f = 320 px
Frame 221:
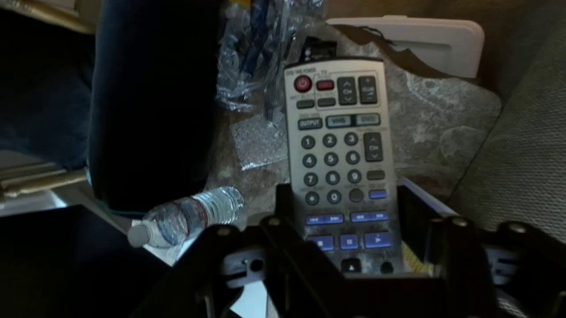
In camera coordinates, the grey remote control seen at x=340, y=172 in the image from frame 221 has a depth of 15.1 centimeters.
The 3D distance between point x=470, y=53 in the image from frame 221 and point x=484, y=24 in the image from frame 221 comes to 18.7 centimeters.
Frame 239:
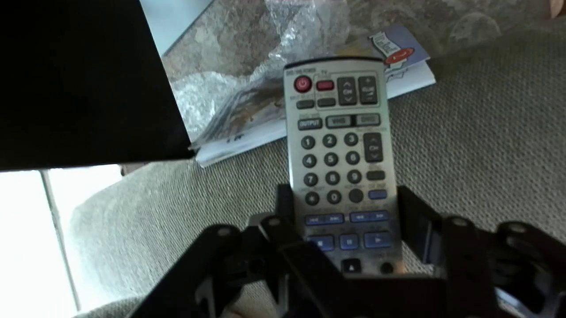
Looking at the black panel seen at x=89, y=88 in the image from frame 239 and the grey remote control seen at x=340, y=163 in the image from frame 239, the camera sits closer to the grey remote control.
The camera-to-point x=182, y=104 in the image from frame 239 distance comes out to 46.2 centimeters.
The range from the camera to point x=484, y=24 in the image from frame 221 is 82.9 centimeters.
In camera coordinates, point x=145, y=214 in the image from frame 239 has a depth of 36.8 centimeters.
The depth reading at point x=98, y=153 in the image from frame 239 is 27.6 centimeters.
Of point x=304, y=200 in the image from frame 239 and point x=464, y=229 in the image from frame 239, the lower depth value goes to point x=464, y=229 in the image from frame 239.
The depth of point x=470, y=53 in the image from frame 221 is 71.7 centimeters.
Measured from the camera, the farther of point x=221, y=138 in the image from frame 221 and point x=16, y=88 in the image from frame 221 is point x=16, y=88 in the image from frame 221.
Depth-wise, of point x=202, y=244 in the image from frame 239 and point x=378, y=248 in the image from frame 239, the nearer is point x=202, y=244 in the image from frame 239.
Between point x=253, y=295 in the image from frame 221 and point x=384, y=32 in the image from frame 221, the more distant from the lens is point x=384, y=32 in the image from frame 221.
